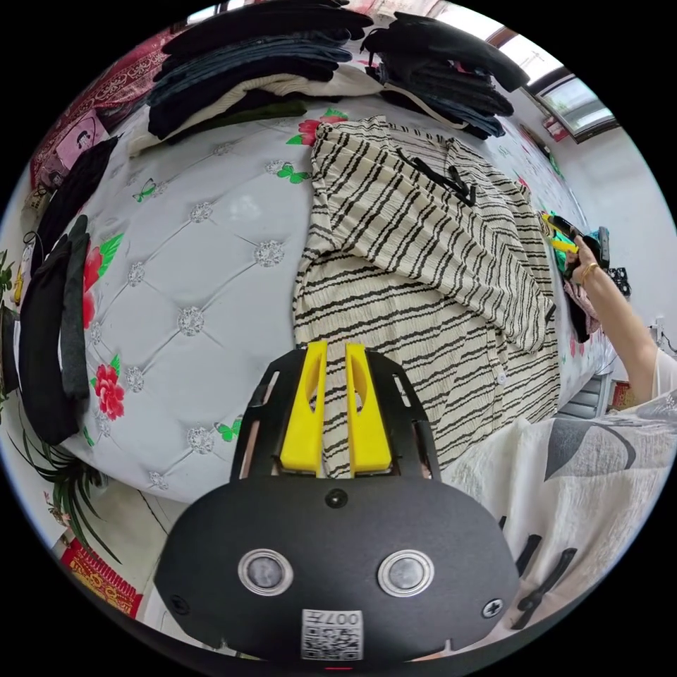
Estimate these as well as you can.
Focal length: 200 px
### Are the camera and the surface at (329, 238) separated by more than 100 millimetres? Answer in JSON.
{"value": true}

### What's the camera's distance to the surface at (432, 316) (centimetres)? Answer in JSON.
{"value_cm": 24.3}

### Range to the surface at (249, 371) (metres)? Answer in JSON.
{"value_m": 0.209}

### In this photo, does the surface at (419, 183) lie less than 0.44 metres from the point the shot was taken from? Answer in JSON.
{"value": true}

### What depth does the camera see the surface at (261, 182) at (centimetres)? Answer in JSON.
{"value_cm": 20.9}

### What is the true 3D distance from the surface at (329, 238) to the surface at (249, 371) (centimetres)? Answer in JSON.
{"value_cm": 17.9}

